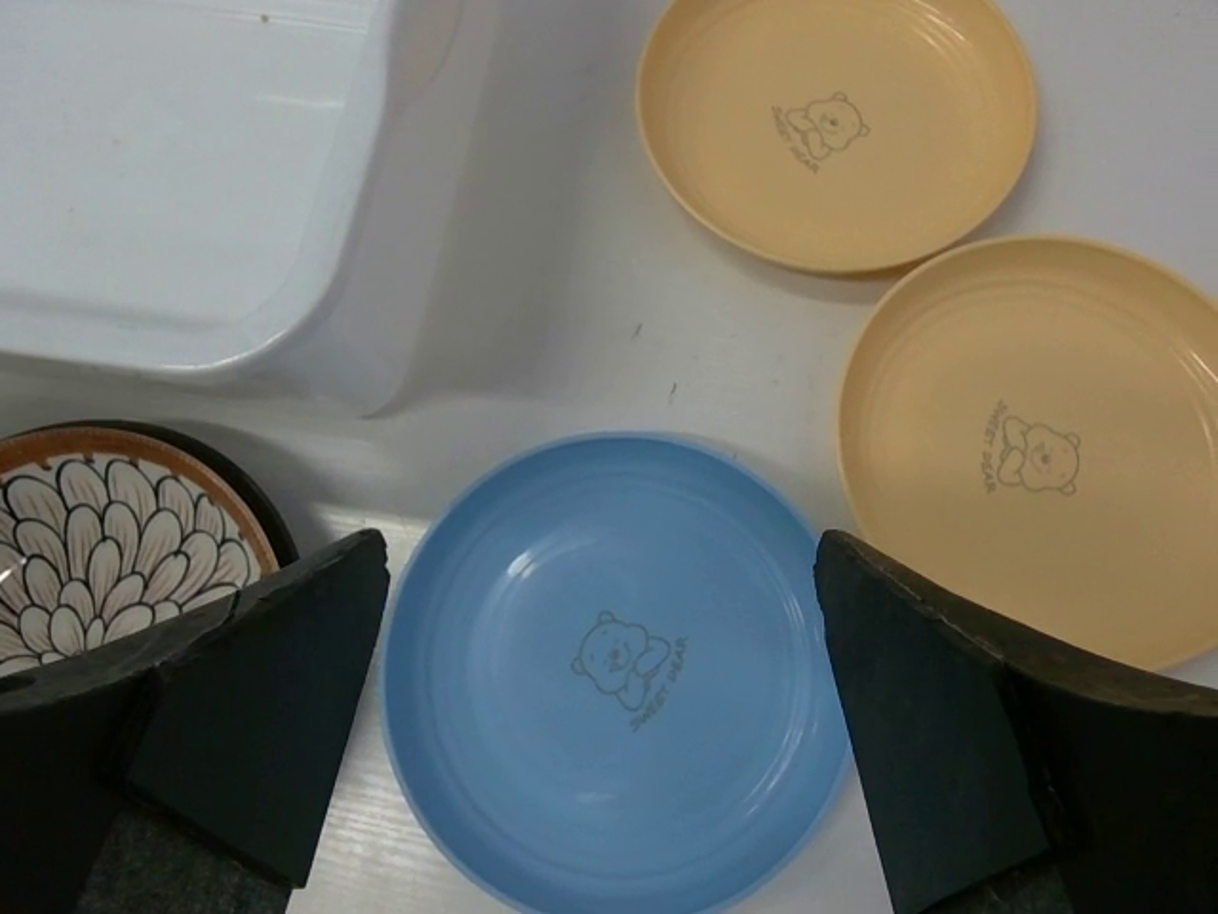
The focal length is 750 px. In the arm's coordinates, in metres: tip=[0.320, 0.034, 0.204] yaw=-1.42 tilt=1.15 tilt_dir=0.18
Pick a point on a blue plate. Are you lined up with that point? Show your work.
Blue plate: at (615, 728)
Spot straight below the gripper: (639, 609)
Offset right in the picture ~ -0.011 m
Offset up in the picture ~ -0.050 m
Picture right, in the arm's axes = (cos(yaw), sin(yaw)) = (cos(-1.42), sin(-1.42)) = (0.150, -0.989)
Picture up, in the arm's axes = (-sin(yaw), cos(yaw)) = (0.989, 0.150)
Move = offset right * picture right + offset up * picture up = -0.011 * (0.150, -0.989) + (-0.050) * (0.989, 0.150) = (-0.051, 0.003) m
New position = tip + move = (0.320, 0.034) + (-0.051, 0.003) = (0.269, 0.037) m
Distance to move = sqrt((-0.051)**2 + 0.003**2) = 0.051 m
Lined up (within 0.02 m)? 0.051 >= 0.02, so no
